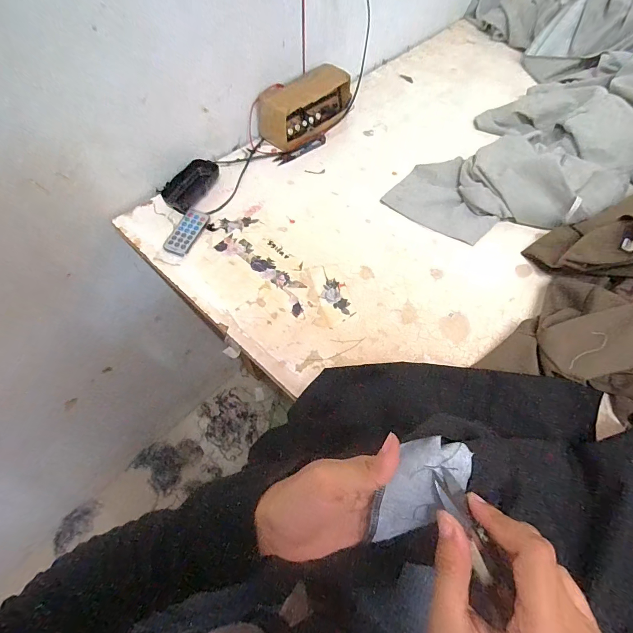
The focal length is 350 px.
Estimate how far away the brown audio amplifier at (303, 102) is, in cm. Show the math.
Edge pixels: (257, 129), (350, 88)
Real size across the view ≈ 19.4 cm
Apparent size = √((350 − 257)² + (129 − 88)²) = 102 px
Distance from the camera = focal length × real size ÷ apparent size = 350 × 19.4 ÷ 102 = 66.6 cm
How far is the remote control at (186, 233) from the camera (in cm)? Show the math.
Edge pixels: (201, 212), (171, 254)
Real size across the view ≈ 8.2 cm
Apparent size = √((201 − 171)² + (254 − 212)²) = 52 px
Distance from the camera = focal length × real size ÷ apparent size = 350 × 8.2 ÷ 52 = 55.2 cm
